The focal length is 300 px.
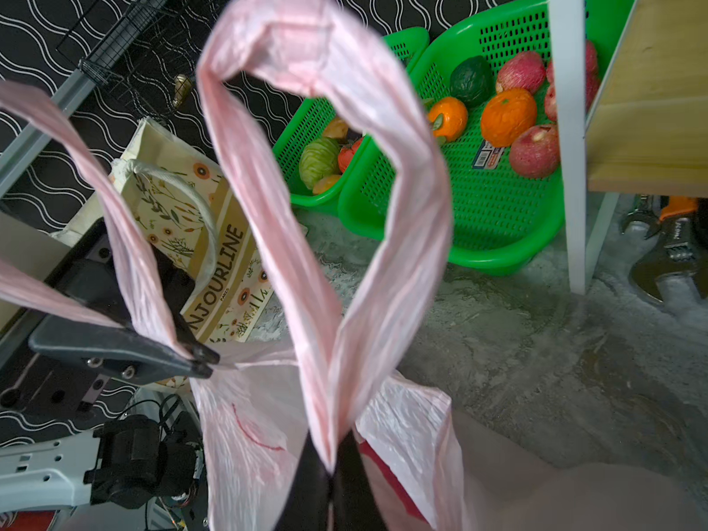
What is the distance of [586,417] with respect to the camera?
10.76 inches

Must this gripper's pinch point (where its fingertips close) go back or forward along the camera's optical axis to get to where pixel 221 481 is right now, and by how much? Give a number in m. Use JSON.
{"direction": "forward", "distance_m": 0.085}

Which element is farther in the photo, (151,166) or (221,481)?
(151,166)

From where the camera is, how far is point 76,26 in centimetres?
41.9

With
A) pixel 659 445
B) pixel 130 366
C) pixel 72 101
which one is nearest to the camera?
pixel 130 366

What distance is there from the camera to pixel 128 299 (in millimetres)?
126

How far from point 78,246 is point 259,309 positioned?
402mm

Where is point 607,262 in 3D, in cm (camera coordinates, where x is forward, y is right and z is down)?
(31.7, 24.9, -0.4)

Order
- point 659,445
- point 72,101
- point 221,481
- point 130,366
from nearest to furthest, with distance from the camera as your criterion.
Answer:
point 130,366, point 221,481, point 659,445, point 72,101

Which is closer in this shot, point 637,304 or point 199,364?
point 199,364

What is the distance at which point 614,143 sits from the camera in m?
0.199

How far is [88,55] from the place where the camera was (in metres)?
0.434

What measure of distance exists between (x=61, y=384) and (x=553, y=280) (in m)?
0.413

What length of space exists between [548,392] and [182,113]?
723 millimetres

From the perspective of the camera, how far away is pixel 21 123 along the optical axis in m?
0.411

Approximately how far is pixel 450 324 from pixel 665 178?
0.225m

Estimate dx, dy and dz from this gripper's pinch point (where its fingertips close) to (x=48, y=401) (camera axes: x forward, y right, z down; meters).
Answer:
(0.048, -0.151, 0.019)

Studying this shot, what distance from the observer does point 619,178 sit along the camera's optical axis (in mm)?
189

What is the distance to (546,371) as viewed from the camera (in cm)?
30.1

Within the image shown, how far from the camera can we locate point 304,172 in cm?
54.7

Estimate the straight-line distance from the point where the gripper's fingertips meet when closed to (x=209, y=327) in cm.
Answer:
43.2

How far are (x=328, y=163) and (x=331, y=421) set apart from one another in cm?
50.0

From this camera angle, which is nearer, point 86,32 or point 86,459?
point 86,459

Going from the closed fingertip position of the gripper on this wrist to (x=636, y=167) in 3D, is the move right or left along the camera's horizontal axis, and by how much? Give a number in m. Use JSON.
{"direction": "right", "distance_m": 0.173}

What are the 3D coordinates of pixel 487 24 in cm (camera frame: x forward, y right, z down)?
(44.5, 19.4, -33.2)

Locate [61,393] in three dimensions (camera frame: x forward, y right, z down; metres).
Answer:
(0.151, -0.161, 0.066)

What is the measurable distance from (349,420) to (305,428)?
0.152 meters
